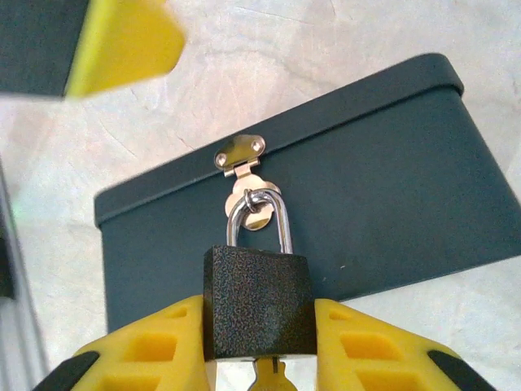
Since the dark-blue box near x=383, y=170 won't move, the hasp must go to the right in the image to meet it.
To reach the silver shackle, the dark-blue box near x=383, y=170 would have to move horizontally in the image, toward the left.
In this shot, the vertical image direction of the padlock with respect to the hasp is down.
The answer for where the silver shackle is vertically in the image relative to the hasp is down.
If the padlock were picked up and set down at the dark-blue box near x=383, y=170, it would have traveled across the image to the right.
Pushing the padlock to the hasp moves it, in depth from the camera, farther
